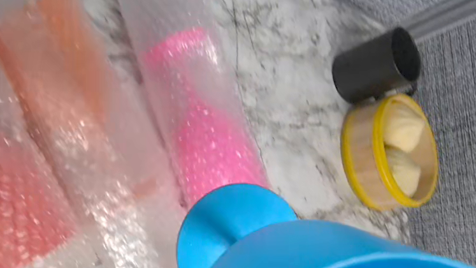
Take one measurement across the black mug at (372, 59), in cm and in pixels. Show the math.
Actual size ≈ 7.6 cm
Endpoints: (364, 42), (387, 91)
Size in the image = sqrt((387 - 364)^2 + (91 - 42)^2) = 54 px
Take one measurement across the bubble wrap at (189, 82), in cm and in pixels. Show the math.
Actual size ≈ 8.6 cm
Endpoints: (147, 96), (229, 70)
Size in the image = sqrt((229 - 147)^2 + (96 - 70)^2) = 86 px
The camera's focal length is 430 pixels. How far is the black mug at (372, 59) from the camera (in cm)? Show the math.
Distance from the camera = focal length * actual size / size in the image = 430 * 7.6 / 54 = 60.5 cm
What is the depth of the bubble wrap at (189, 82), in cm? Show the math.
Distance from the camera = focal length * actual size / size in the image = 430 * 8.6 / 86 = 43.0 cm
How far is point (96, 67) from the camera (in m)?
0.346
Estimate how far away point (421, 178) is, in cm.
64.6
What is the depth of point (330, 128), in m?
0.640
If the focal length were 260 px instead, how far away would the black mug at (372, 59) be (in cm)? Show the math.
Distance from the camera = focal length * actual size / size in the image = 260 * 7.6 / 54 = 36.6 cm
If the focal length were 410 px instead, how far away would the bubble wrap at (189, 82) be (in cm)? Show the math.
Distance from the camera = focal length * actual size / size in the image = 410 * 8.6 / 86 = 41.0 cm
